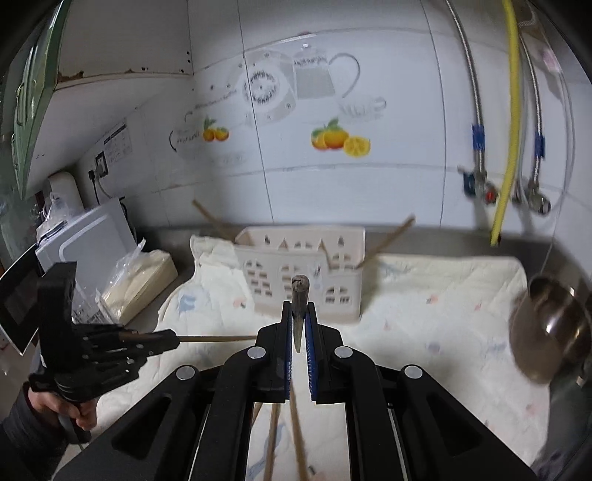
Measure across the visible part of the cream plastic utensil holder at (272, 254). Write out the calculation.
Real size ≈ 18.2 cm
Opposite edges: (242, 269), (362, 274)
Size in the image = √((362 - 242)² + (274 - 269)²) = 120 px
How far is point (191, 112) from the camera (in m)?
0.38
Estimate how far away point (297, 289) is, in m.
0.11
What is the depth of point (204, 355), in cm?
32.6
